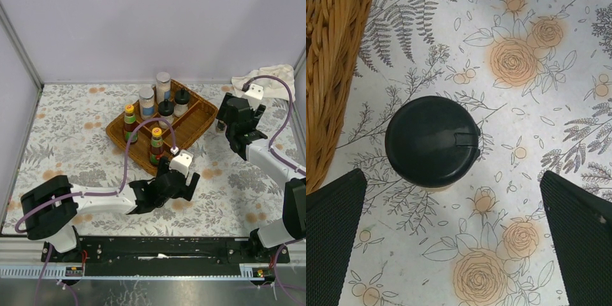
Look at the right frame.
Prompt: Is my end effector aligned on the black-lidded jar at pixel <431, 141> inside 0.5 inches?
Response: No.

